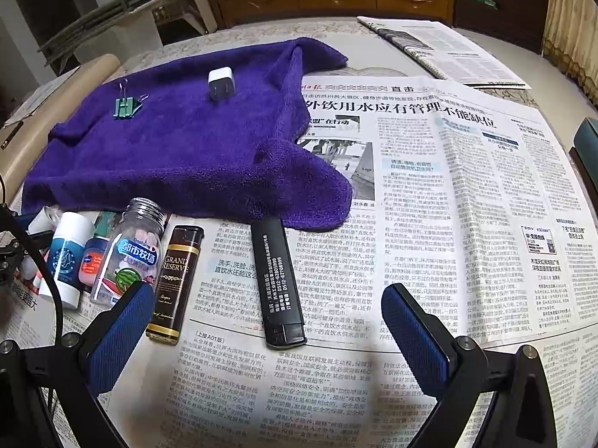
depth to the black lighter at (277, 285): 142 mm
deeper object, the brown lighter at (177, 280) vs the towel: The towel
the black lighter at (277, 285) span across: 21 mm
